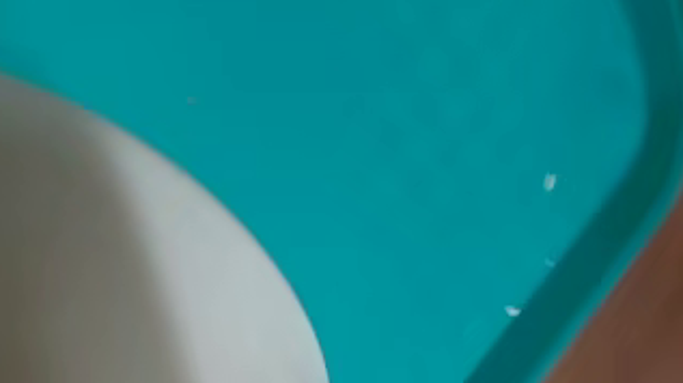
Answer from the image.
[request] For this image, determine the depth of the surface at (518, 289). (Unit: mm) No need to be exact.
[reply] 248 millimetres
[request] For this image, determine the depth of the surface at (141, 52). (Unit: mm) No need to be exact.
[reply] 157 millimetres
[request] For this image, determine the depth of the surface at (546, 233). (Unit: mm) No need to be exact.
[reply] 252 millimetres
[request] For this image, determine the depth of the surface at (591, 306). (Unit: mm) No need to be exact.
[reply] 261 millimetres
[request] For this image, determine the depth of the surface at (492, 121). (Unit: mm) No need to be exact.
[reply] 225 millimetres
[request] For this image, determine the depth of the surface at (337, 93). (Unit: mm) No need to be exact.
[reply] 189 millimetres
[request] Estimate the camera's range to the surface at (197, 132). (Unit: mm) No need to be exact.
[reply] 168 millimetres
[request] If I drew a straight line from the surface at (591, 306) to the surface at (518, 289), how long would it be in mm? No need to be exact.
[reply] 34 millimetres
